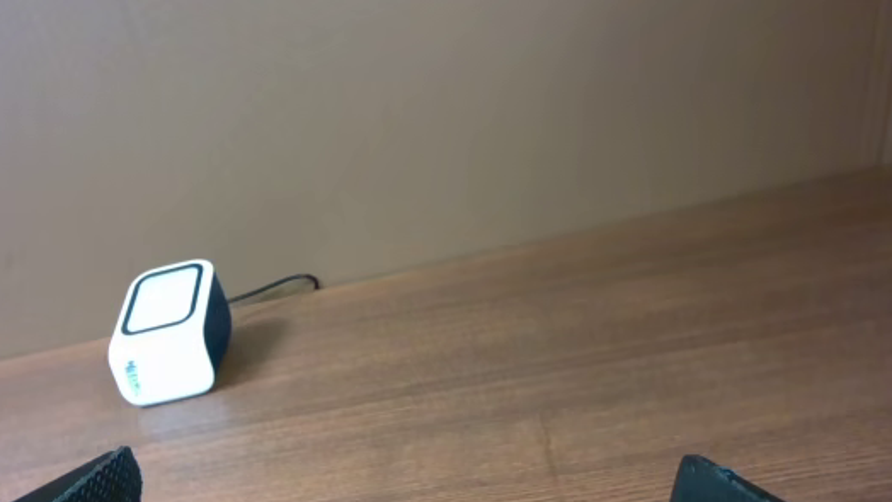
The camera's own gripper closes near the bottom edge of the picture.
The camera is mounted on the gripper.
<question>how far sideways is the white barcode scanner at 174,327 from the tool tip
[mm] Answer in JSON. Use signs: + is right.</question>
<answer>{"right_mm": -206}</answer>
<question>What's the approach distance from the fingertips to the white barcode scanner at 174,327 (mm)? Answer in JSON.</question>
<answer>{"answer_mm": 350}</answer>
